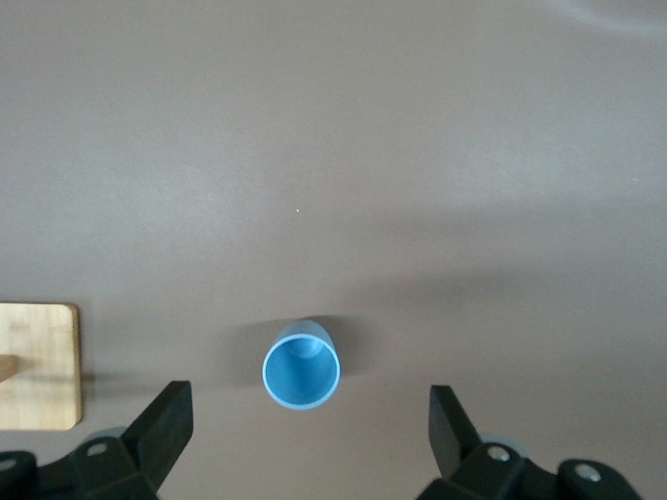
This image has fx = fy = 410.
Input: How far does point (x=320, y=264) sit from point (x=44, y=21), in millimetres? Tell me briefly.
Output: Best guess: 421 millimeters.
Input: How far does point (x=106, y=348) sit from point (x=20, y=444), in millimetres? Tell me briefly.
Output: Best guess: 168 millimeters.
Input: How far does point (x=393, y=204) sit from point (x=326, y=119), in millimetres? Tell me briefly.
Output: Best guess: 131 millimeters.
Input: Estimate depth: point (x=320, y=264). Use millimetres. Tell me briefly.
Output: Roughly 504 millimeters from the viewpoint.
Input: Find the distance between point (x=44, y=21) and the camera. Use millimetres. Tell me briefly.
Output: That's 458 millimeters.
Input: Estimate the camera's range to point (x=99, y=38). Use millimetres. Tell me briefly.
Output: It's 462 millimeters away.
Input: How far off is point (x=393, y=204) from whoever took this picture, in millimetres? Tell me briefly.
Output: I'd estimate 500 millimeters.
